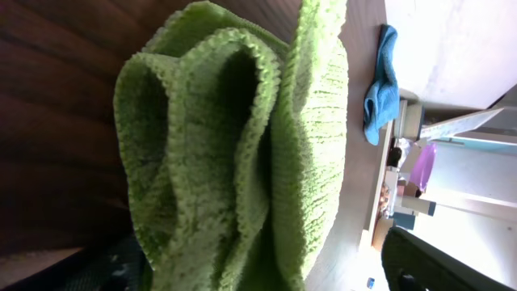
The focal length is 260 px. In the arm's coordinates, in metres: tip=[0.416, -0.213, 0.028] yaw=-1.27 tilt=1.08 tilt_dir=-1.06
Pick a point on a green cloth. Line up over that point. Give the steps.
Green cloth: at (230, 101)
Where the gripper would land: (179, 211)
Offset right in the image: about -0.016 m (as if seen from straight overhead; perspective puts the point's pixel right of the landing spot)
Offset up in the image: about 0.050 m
Image right, in the arm's axes = (cos(yaw), sin(yaw)) = (cos(-1.27), sin(-1.27)) = (0.296, -0.955)
Image up, in the arm's axes = (-sin(yaw), cos(yaw)) = (0.955, 0.296)
Move = offset right * image right + offset up * image up = -0.016 * (0.296, -0.955) + 0.050 * (0.955, 0.296) = (0.043, 0.030) m
New position = tip + move = (0.416, -0.213) + (0.043, 0.030) = (0.459, -0.183) m
Distance to move = sqrt(0.043^2 + 0.030^2) = 0.052 m
Lined up before the move (within 0.02 m)? 0.052 >= 0.02, so no
